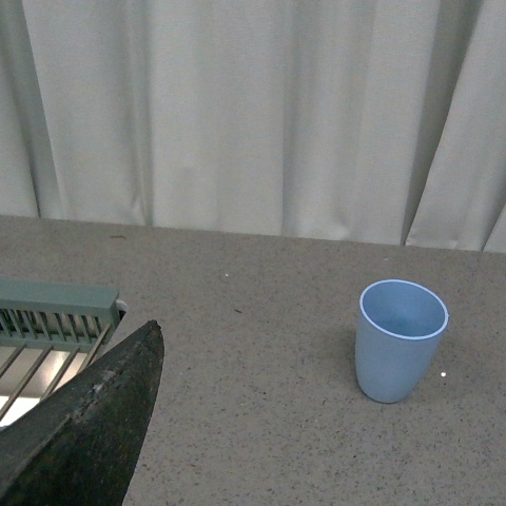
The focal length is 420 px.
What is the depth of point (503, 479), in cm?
35.6
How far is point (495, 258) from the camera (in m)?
0.65
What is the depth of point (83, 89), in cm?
55.1
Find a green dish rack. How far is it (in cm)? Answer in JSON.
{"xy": [23, 328], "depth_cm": 49.5}
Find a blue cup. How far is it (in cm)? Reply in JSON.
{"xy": [401, 338], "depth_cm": 33.8}
